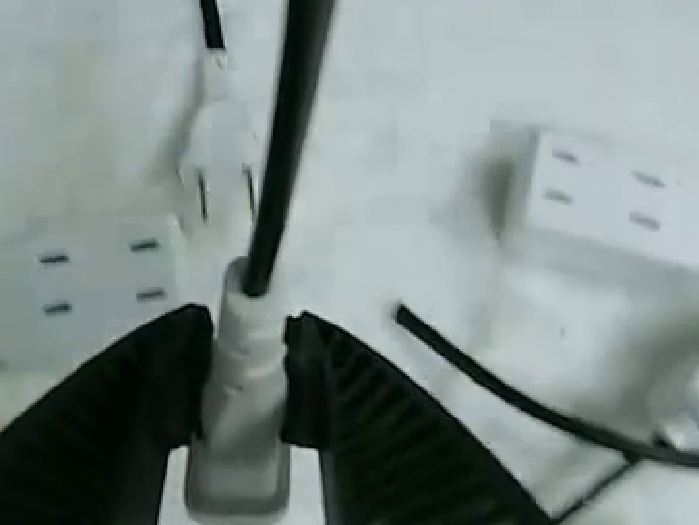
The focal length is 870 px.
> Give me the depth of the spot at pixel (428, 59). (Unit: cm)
26.4
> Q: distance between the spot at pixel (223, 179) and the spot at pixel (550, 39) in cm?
11.2
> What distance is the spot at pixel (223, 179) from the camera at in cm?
23.9
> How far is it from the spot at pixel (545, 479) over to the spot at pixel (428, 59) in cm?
12.5
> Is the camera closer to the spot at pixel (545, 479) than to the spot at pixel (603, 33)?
Yes
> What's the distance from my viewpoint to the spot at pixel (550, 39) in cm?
27.3
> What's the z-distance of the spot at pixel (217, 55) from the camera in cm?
24.7
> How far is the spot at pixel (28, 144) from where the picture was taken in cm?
23.6
